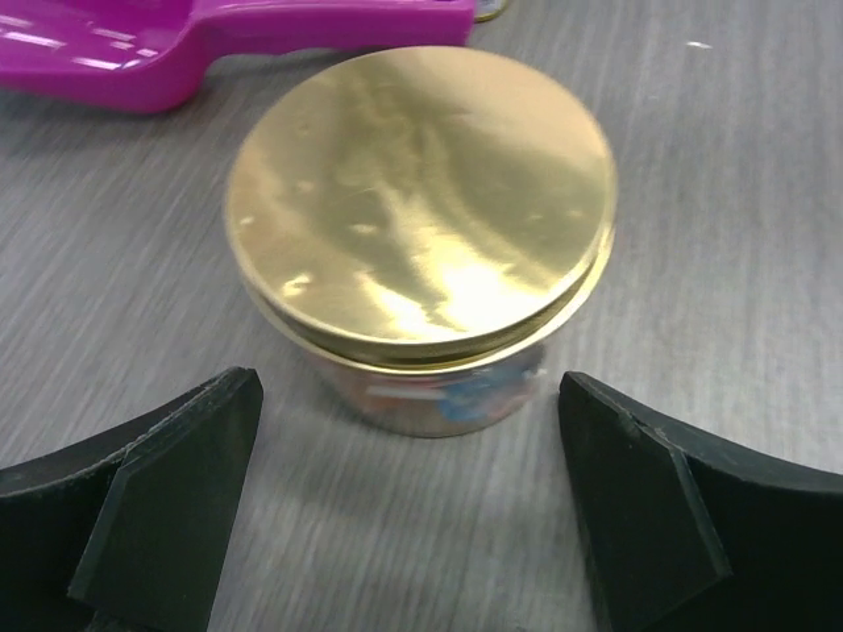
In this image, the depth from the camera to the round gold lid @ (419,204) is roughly 4.1 in.
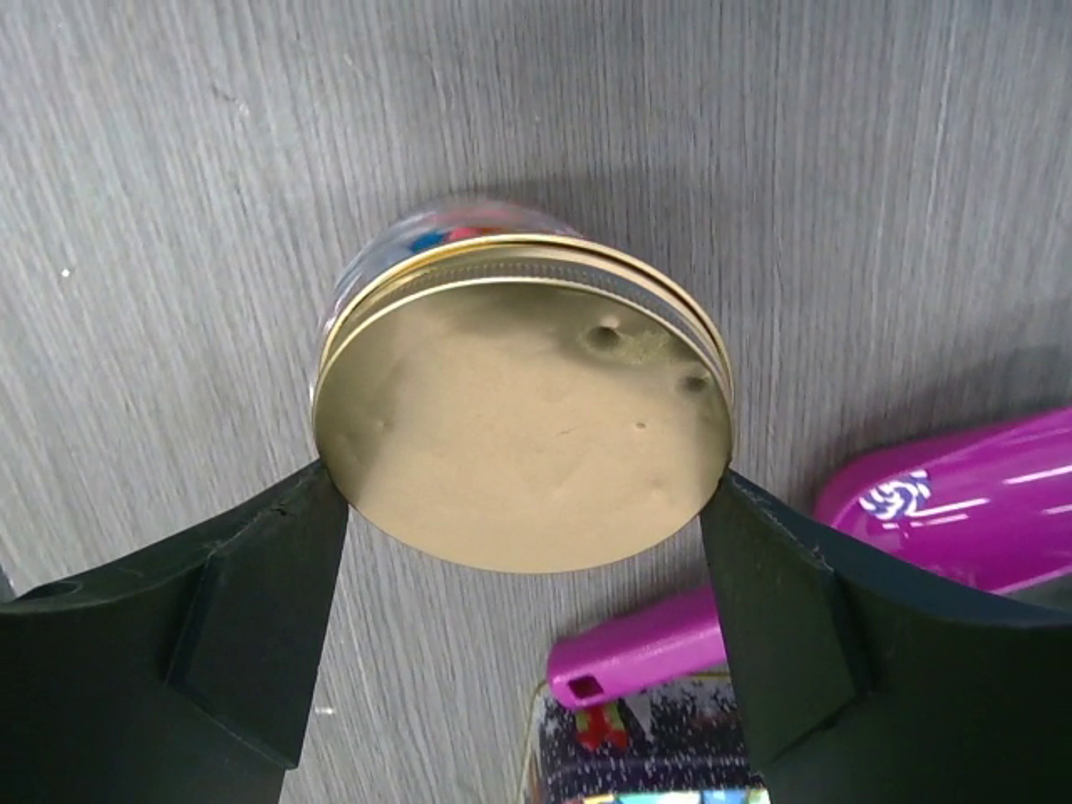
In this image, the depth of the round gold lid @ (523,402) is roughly 4.7 in.
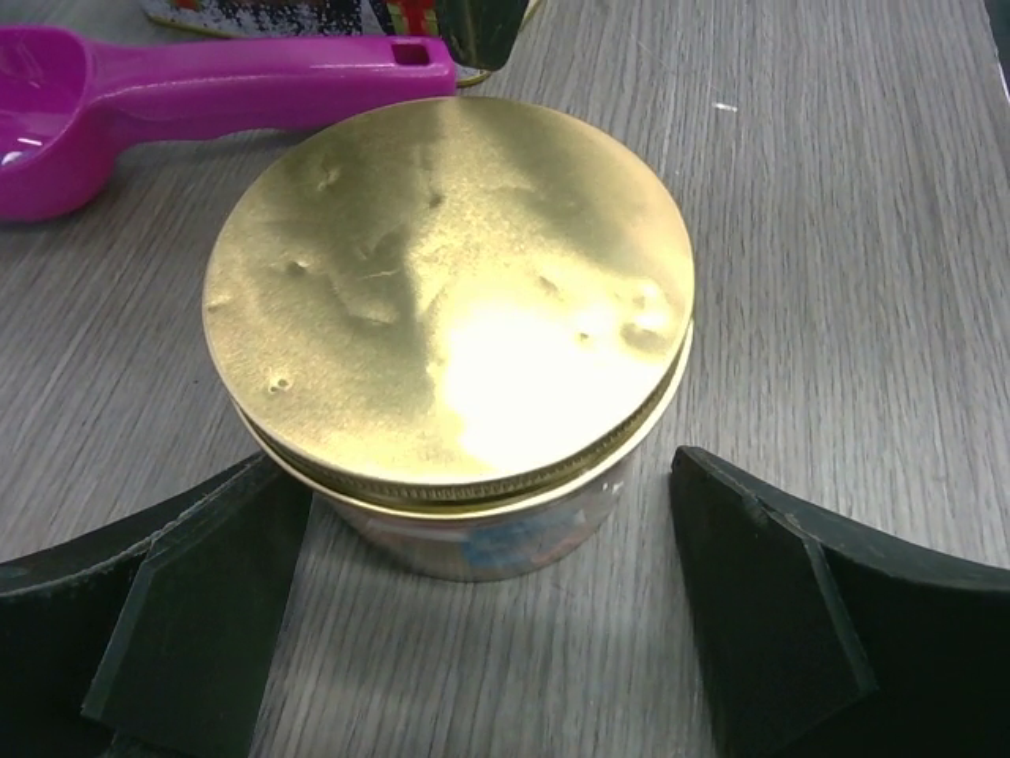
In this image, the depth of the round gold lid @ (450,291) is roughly 3.9 in.
